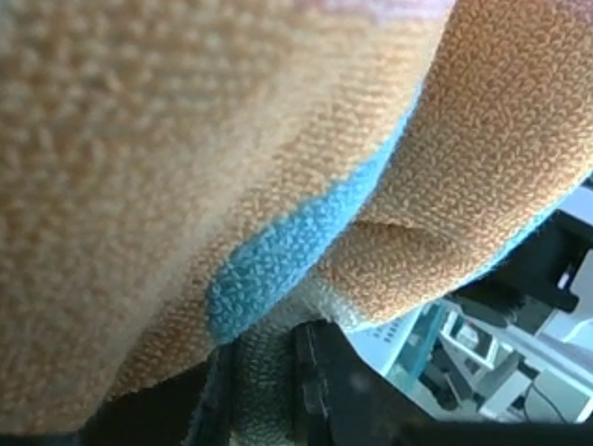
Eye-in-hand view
> Please tell me the depth of the spot at pixel [476, 159] as seen from the camera. Round it.
10cm
> How far apart are the spot at pixel [174, 327] and the spot at pixel [349, 439] in real space, point to point? Round it.
3cm
> Now find how far the spot at pixel [161, 122] is from the spot at pixel [332, 348]. Round it.
6cm
